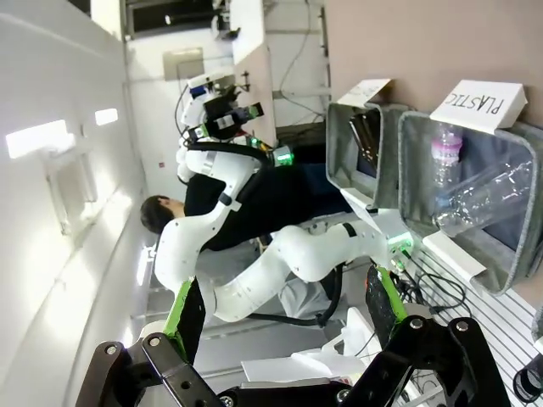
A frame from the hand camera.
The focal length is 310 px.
Estimate the distance between the camera and point [284, 29]. Use cm. Just the number.
188.3
Estimate the distance between the camera and point [165, 80]. Use cm. Just the number.
469.6
Estimate the distance between the camera and point [371, 79]. Use cm. Just the number.
70.8
Estimate the distance between the camera and point [329, 128]. Use cm. Just the number.
84.0
Estimate the distance between the camera and point [413, 210]. Use cm. Just the number.
56.4
Estimate the distance between the camera and point [245, 97]. Use cm. Just the number.
227.2
